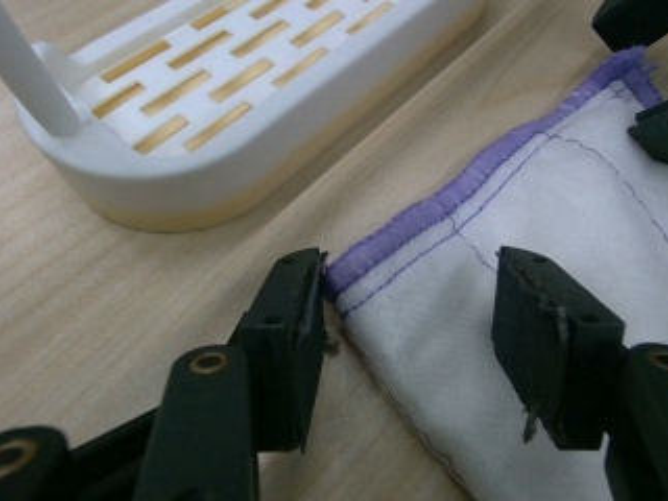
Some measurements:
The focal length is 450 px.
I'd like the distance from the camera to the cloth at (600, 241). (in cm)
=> About 9.8 centimetres
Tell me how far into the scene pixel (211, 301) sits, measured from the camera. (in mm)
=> About 114 millimetres
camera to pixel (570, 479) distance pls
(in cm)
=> About 7.9 centimetres
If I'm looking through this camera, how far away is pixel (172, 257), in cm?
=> About 11.9 centimetres
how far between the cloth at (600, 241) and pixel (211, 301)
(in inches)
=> About 3.7 inches
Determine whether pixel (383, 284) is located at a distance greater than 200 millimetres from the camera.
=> No
